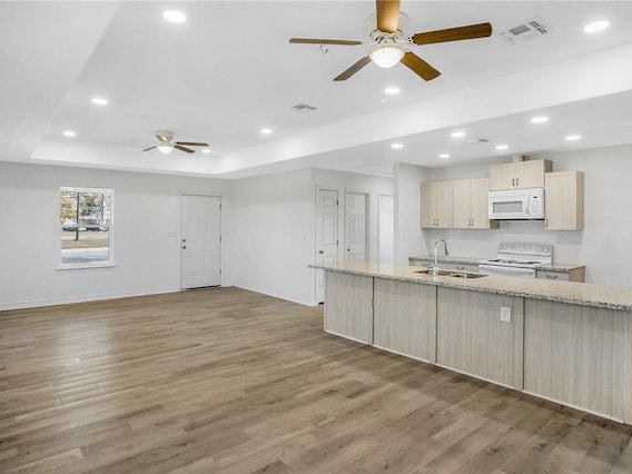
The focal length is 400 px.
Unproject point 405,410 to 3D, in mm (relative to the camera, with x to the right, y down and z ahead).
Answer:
(700, 1351, 3100)

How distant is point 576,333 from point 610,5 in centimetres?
228

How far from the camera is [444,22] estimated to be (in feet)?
8.84

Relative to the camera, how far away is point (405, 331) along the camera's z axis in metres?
4.36

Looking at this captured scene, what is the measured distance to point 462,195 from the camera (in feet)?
21.0

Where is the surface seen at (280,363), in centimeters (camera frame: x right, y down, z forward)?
(-36, 132, 415)

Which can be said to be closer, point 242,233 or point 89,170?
point 89,170

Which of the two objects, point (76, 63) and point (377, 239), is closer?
point (76, 63)

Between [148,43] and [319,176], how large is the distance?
14.7ft

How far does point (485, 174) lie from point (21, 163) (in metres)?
7.75

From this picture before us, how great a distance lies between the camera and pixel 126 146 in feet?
23.0

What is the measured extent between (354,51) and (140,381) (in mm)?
3446

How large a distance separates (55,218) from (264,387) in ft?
18.9

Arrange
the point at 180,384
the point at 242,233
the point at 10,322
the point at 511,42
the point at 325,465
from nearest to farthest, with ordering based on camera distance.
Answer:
the point at 325,465 < the point at 511,42 < the point at 180,384 < the point at 10,322 < the point at 242,233

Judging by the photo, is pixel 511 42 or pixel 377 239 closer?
pixel 511 42

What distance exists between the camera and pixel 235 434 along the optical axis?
2.75m

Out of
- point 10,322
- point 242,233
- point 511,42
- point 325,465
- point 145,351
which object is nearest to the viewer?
point 325,465

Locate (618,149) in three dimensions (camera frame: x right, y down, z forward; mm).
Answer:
(3859, -1117, 5045)

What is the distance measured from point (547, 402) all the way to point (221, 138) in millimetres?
5417

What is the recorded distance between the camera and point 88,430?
2817 millimetres

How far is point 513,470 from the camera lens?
2332mm

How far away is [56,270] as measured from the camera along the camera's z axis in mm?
7158

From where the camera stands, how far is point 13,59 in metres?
2.64
